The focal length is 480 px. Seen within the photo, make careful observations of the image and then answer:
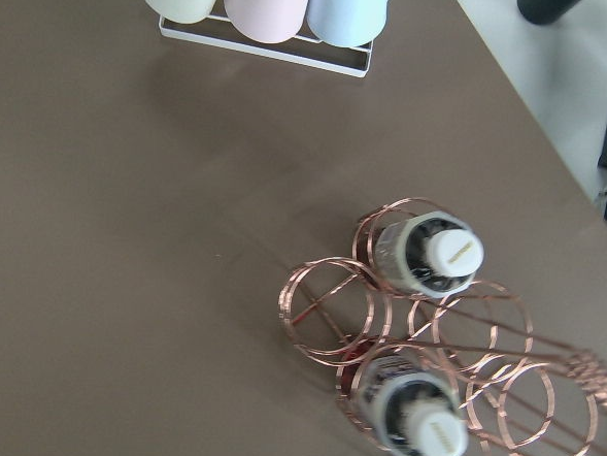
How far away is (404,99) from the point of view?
0.558 meters

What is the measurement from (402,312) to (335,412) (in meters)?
0.129

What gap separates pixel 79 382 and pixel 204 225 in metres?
0.193

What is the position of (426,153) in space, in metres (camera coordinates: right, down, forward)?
(0.143, -0.087, 0.555)

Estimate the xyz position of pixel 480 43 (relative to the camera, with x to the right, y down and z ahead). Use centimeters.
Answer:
(21.7, -22.6, 58.2)

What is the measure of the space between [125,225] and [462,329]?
0.383 metres

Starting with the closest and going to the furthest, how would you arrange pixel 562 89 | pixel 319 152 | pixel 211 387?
pixel 211 387 < pixel 319 152 < pixel 562 89

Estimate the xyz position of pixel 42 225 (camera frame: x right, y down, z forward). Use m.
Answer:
(-0.259, -0.003, 0.479)

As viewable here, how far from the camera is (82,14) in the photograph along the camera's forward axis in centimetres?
50.7

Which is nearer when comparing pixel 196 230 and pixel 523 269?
pixel 196 230

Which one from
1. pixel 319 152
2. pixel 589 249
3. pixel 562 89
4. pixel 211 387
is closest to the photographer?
pixel 211 387

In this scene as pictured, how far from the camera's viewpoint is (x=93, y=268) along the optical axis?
19.00 inches

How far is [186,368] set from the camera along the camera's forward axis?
48.7cm

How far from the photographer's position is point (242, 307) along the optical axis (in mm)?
502

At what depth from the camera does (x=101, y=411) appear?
0.470 meters

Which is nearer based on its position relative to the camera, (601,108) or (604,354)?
(604,354)

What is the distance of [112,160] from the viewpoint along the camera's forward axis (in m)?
0.497

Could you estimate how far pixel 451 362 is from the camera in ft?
1.752

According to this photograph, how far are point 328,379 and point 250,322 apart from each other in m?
0.102

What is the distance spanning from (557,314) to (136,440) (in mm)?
482

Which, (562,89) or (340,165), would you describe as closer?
(340,165)

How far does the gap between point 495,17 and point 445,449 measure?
623mm

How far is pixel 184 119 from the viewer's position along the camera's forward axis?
513 millimetres
